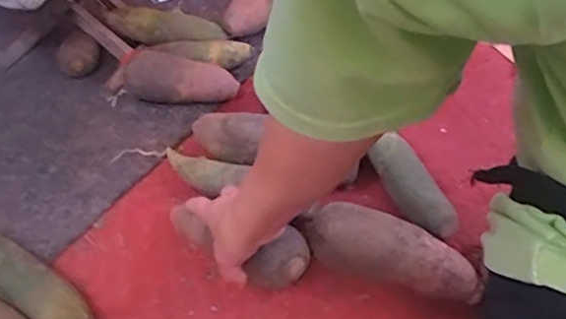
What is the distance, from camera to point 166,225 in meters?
0.725

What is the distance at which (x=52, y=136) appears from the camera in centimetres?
84.4

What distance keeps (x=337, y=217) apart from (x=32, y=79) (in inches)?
24.91

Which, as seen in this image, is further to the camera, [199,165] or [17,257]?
[199,165]

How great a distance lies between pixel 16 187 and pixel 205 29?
40.1 centimetres

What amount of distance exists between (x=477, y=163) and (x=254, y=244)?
0.337 m

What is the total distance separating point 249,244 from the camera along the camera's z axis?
0.542 metres

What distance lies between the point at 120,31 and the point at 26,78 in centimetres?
19.3

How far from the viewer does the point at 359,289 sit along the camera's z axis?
0.654m

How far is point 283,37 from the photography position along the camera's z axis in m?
0.310

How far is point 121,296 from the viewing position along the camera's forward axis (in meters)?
0.653

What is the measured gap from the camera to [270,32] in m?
0.326

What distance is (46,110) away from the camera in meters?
0.891

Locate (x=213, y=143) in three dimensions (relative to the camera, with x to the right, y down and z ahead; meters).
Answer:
(-0.094, -0.022, 0.759)

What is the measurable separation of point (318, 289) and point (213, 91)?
0.347m

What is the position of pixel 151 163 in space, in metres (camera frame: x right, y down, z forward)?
(-0.186, 0.006, 0.794)

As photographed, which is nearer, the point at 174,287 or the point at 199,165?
the point at 174,287

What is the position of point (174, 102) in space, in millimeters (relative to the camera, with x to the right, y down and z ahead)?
(-168, -87, 869)

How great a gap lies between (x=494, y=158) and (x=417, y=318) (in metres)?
0.232

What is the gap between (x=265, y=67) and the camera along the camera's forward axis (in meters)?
0.332
